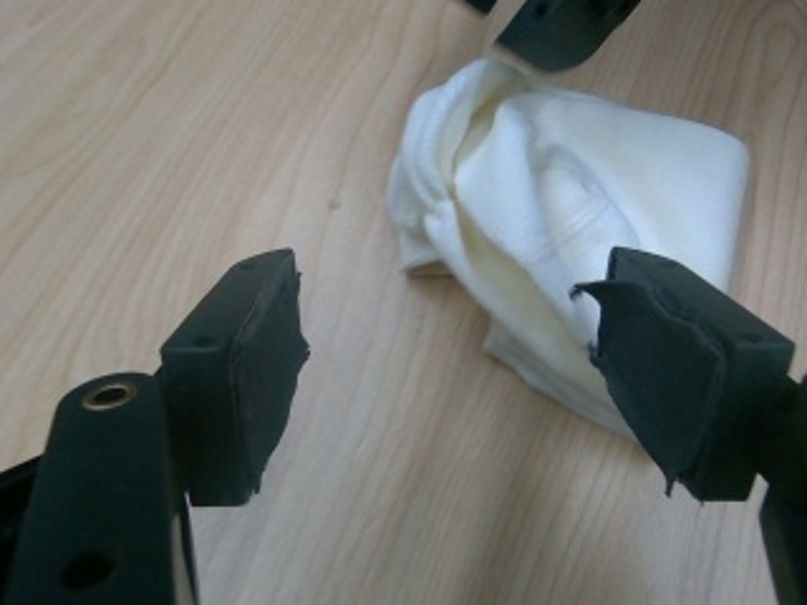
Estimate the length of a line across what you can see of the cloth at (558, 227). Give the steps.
Real span ≈ 6.8 cm
Endpoints: (514, 370), (600, 98)
Apparent span = sqrt((600 - 514)^2 + (370 - 98)^2) = 285 px
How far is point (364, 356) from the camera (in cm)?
15.1
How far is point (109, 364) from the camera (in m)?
0.16
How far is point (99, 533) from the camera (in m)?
0.05
